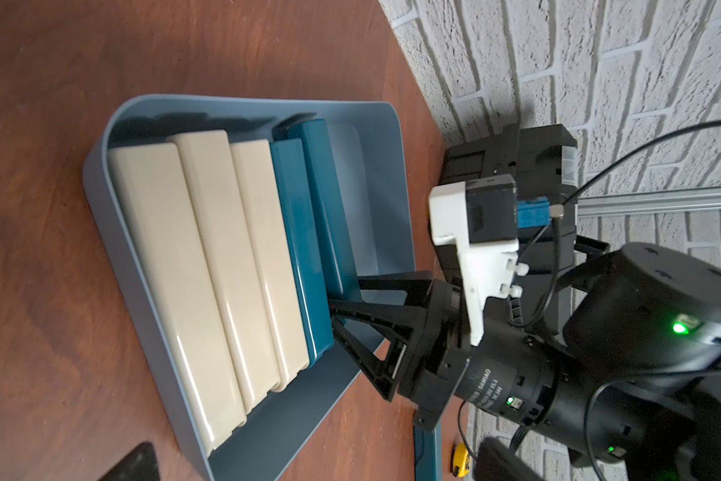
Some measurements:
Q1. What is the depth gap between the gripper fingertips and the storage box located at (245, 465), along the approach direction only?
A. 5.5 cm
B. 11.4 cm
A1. A

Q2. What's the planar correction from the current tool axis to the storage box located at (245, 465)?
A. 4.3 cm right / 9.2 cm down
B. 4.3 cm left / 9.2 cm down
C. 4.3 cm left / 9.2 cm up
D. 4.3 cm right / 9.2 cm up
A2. B

